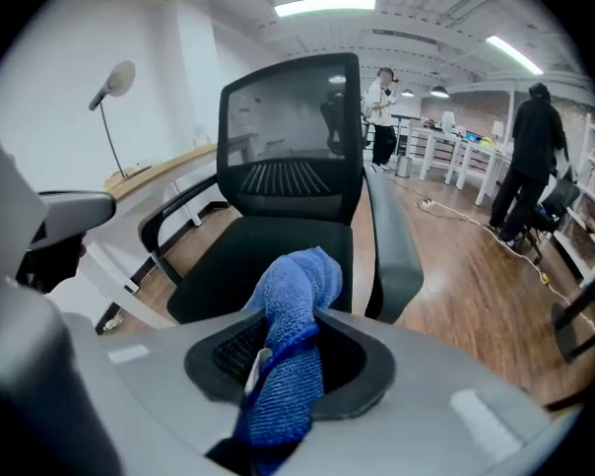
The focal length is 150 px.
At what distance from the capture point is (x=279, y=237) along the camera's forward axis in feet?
1.654

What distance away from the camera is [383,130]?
1984 millimetres

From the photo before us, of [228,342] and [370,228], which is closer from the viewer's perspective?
[228,342]

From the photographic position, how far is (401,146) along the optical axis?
265.7 centimetres

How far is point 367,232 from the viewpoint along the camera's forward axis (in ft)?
3.871

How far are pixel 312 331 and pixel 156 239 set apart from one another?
1.509 feet

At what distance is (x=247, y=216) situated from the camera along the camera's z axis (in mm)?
624

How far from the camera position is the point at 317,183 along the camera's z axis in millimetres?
416

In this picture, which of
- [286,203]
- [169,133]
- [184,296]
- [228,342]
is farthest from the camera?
[169,133]

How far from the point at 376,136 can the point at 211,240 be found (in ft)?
9.662

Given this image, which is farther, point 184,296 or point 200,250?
point 200,250

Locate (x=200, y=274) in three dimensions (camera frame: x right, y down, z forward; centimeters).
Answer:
(-30.8, 11.7, 41.5)

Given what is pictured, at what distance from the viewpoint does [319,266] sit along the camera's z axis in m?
0.132

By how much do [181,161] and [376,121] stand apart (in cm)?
272.2

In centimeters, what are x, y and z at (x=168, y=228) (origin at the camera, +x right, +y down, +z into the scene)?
(-129.6, -9.7, 121.1)

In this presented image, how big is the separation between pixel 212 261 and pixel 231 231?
0.155 metres

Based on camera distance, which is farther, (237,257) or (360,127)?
(237,257)

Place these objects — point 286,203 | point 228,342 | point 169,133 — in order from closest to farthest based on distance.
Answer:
point 228,342
point 286,203
point 169,133

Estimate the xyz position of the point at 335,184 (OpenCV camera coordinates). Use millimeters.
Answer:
(106, -148, 394)

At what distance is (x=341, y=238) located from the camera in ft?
1.513

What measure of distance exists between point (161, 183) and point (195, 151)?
7.27 inches

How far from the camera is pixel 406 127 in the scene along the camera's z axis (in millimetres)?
2371

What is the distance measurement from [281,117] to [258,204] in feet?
1.021
